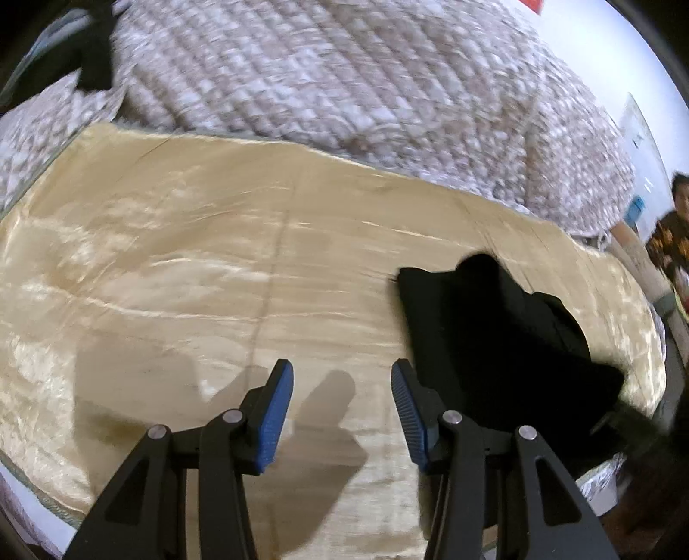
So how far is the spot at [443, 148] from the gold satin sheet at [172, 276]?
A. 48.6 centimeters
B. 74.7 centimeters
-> A
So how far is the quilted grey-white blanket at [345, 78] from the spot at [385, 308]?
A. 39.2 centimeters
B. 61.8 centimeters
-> A
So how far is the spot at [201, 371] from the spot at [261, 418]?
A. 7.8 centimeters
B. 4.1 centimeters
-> A
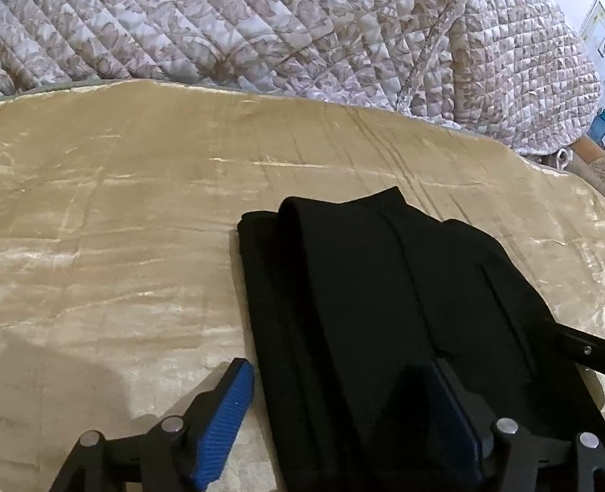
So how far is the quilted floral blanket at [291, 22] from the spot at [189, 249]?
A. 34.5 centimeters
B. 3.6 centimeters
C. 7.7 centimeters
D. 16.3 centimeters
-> A
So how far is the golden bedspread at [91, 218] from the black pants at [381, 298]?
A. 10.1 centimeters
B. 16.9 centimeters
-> B
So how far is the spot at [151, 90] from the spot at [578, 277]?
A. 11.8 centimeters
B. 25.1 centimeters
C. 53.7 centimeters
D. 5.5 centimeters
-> C
